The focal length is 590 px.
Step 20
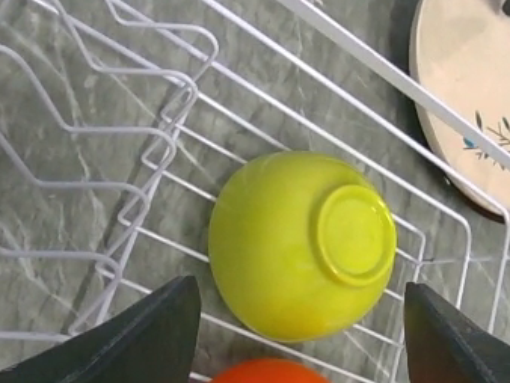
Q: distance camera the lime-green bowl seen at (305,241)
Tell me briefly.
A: Roughly 29 cm.
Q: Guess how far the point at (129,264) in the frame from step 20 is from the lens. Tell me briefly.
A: Close to 32 cm.
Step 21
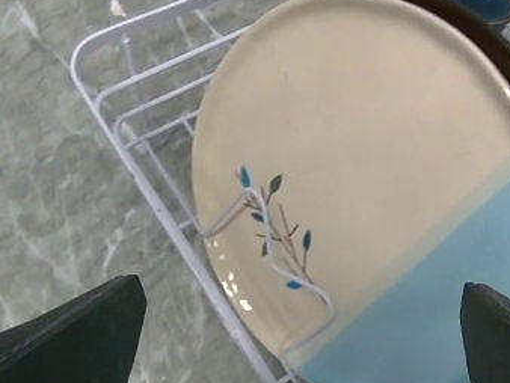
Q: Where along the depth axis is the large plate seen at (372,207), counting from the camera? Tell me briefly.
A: About 28 cm from the camera.
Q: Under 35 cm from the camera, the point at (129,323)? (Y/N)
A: Y
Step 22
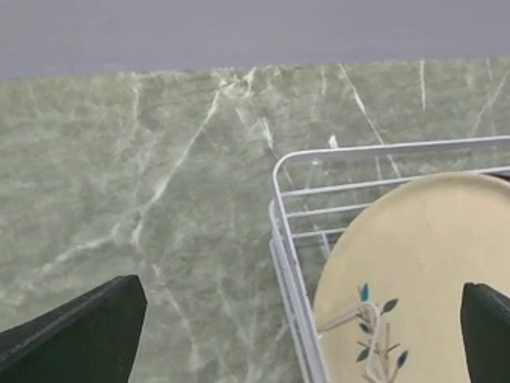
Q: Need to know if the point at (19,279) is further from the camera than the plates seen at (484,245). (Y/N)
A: Y
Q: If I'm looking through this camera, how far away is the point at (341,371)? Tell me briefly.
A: It's 39 cm away.
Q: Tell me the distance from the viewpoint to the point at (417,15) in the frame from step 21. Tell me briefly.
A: Roughly 24 cm.
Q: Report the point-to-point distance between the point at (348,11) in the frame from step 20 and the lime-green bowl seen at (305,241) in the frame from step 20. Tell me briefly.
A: Straight line: 22 cm.
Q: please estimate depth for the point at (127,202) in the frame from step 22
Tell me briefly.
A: Close to 47 cm.
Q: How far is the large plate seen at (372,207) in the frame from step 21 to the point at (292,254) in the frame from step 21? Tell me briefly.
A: Around 6 cm, point to point.
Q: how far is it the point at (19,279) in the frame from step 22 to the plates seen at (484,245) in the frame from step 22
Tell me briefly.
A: Close to 31 cm.
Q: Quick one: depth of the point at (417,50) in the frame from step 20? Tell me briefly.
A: Looks like 40 cm.
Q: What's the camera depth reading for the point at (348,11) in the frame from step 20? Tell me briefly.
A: 43 cm.
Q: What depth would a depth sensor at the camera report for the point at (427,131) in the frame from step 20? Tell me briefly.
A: The camera is 40 cm from the point at (427,131) in the frame from step 20.
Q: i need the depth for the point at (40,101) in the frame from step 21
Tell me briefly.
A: I'd say 41 cm.
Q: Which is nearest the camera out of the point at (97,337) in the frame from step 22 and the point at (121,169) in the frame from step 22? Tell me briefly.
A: I'd say the point at (97,337) in the frame from step 22.
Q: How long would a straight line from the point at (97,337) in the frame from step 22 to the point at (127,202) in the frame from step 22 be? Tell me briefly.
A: That's roughly 35 cm.
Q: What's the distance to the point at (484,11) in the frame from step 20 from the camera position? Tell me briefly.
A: I'd say 45 cm.
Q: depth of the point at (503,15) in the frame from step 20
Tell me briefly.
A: 47 cm, roughly.
